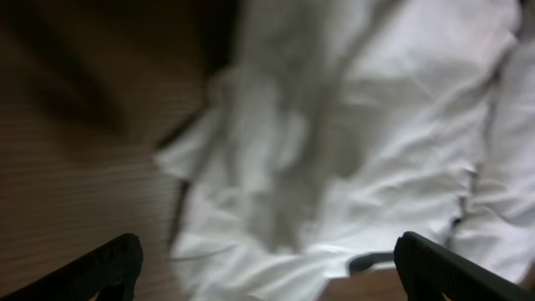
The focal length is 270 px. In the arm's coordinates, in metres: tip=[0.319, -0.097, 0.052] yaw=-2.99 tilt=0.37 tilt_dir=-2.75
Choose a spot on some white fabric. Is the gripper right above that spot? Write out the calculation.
White fabric: at (328, 157)
Where the gripper would land: (248, 212)
Gap right in the picture ≈ 0.033 m
Gap up in the picture ≈ 0.023 m
Picture right, in the arm's axes = (cos(yaw), sin(yaw)) = (cos(-2.99), sin(-2.99)) = (-0.989, -0.151)
Picture up, in the arm's axes = (-sin(yaw), cos(yaw)) = (0.151, -0.989)
Move = gap right · picture right + gap up · picture up = 0.033 · (-0.989, -0.151) + 0.023 · (0.151, -0.989) = (-0.029, -0.028) m
Goal = tip + move = (0.319, -0.097) + (-0.029, -0.028) = (0.290, -0.125) m
Distance to move = √((-0.029)² + (-0.028)²) = 0.040 m
Lined up (within 0.02 m)? 0.040 ≥ 0.02, so no
